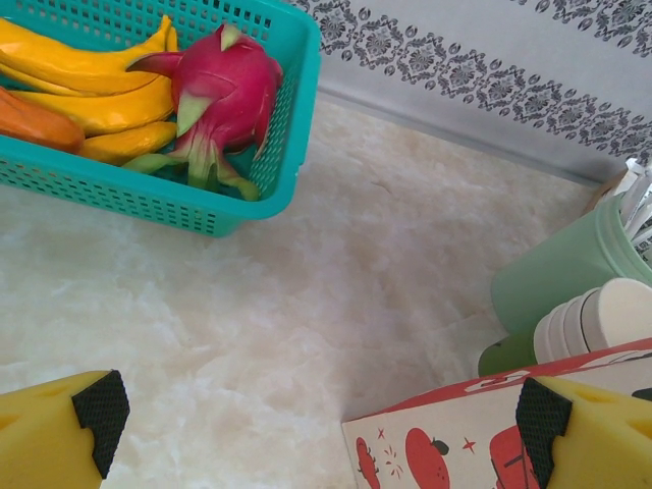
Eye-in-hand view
If the green cup seen at x=592, y=252 were spun around to face directly away from the dragon fruit seen at x=227, y=82, which side of the picture would it be facing, left or right? Right.
Which of the green cup seen at x=592, y=252 or the dragon fruit seen at x=227, y=82 does not have the other one to its right, from the camera's view? The green cup.
With scissors working up from the picture's bottom, which of the dragon fruit seen at x=227, y=82 or the green cup seen at x=592, y=252 do they reach first? The green cup.
